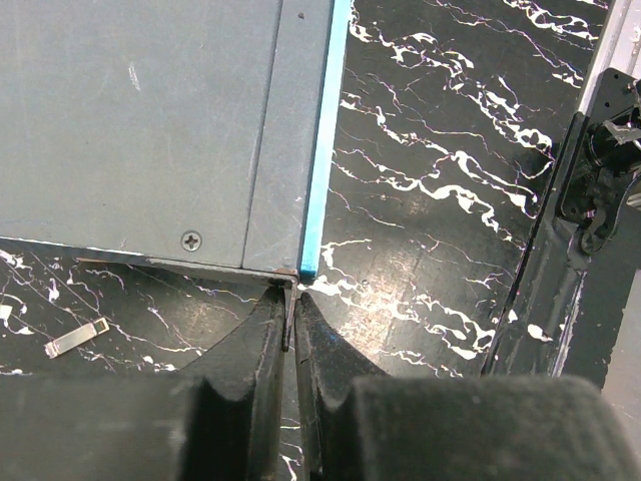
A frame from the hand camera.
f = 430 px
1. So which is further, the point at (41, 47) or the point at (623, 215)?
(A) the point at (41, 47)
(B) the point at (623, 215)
(B) the point at (623, 215)
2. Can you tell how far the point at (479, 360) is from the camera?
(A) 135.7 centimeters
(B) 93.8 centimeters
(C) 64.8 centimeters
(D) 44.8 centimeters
(D) 44.8 centimeters
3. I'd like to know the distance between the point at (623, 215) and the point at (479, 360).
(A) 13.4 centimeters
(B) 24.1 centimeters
(B) 24.1 centimeters
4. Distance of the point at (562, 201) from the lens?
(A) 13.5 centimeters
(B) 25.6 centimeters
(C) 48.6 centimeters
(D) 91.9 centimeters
(C) 48.6 centimeters
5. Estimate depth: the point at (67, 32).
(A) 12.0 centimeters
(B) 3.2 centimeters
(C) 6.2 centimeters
(A) 12.0 centimeters
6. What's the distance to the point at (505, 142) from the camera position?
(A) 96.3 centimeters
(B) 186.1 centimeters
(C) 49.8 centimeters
(C) 49.8 centimeters
